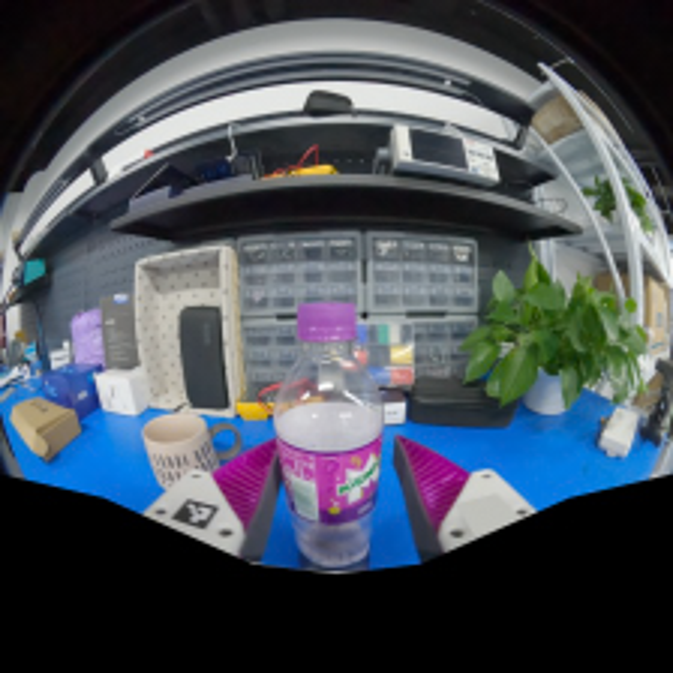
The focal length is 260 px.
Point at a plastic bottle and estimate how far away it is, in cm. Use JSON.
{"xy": [328, 416], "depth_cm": 11.3}
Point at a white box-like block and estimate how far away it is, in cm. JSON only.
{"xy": [121, 392], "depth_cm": 43.2}
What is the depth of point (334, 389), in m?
0.118
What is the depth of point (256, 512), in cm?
8.5
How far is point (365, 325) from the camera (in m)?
0.532
